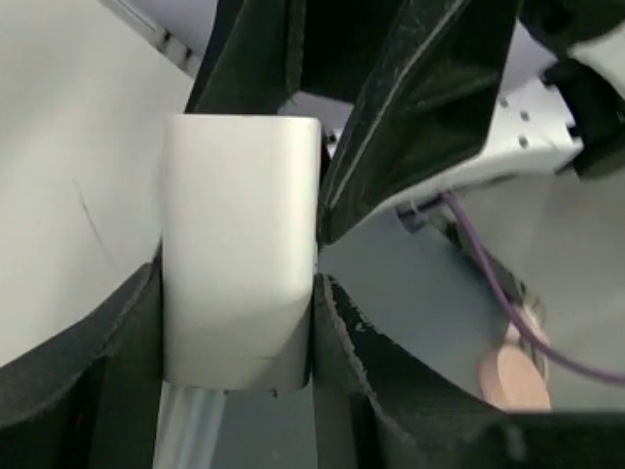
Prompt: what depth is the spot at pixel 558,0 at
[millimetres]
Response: ~286 millimetres

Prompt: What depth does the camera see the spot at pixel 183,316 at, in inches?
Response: ~5.2 inches

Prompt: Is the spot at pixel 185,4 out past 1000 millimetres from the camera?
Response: no

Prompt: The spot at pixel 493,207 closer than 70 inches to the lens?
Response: yes

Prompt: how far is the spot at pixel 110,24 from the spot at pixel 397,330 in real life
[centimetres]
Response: ~44.1 centimetres

